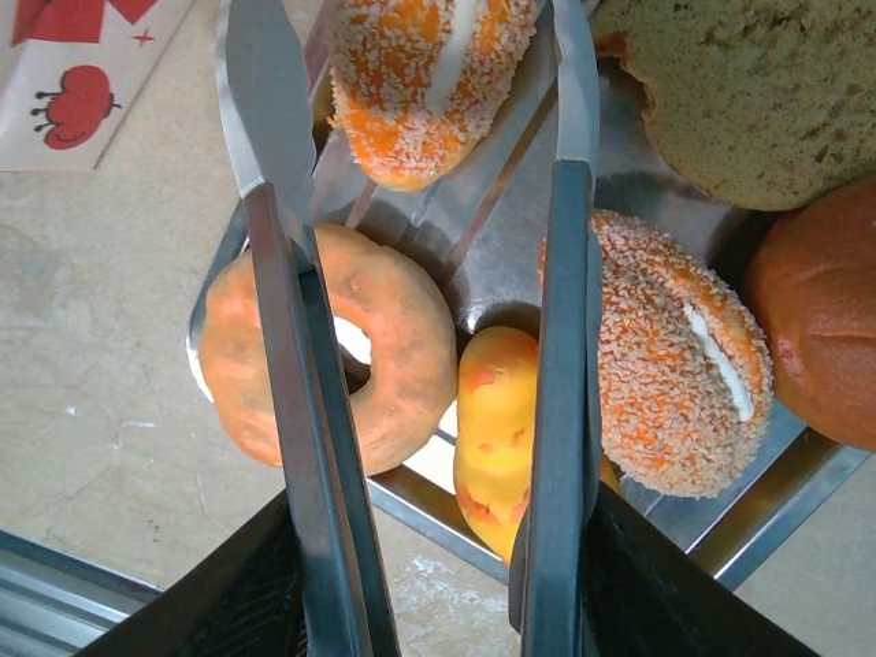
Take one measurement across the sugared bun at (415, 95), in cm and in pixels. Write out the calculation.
Physical span ≈ 5.4 cm
Opposite edges: (333, 95), (507, 95)
Span in pixels = 507 - 333 = 174 px
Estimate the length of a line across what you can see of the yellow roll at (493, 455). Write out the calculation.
Physical span ≈ 8.8 cm
Opposite edges: (489, 548), (500, 325)
Span in pixels = √((500 - 489)² + (548 - 325)²) = 223 px
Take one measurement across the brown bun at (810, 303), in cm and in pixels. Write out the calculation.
Physical span ≈ 7.2 cm
Opposite edges: (810, 204), (810, 426)
Span in pixels = 426 - 204 = 222 px
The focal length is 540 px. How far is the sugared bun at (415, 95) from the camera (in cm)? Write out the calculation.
Distance = focal length · physical span / span in pixels = 540 · 5.4 / 174 = 16.8 cm
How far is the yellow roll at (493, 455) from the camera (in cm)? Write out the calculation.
Distance = focal length · physical span / span in pixels = 540 · 8.8 / 223 = 21.3 cm
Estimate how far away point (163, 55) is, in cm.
21.7
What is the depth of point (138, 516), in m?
0.284
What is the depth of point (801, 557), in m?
0.226
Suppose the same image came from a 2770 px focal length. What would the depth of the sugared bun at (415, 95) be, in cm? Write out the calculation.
Distance = focal length · physical span / span in pixels = 2770 · 5.4 / 174 = 86.0 cm
